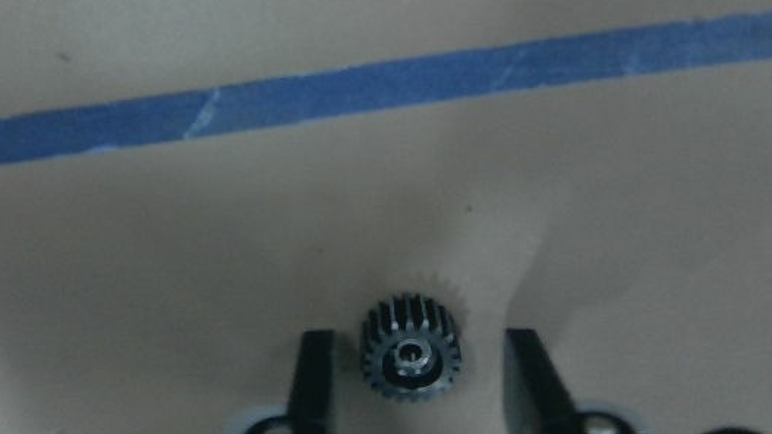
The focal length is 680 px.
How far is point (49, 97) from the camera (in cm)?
13.5
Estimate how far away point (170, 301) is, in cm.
15.1
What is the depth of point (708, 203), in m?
0.147
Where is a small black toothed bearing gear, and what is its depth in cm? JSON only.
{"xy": [412, 357], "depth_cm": 15.1}
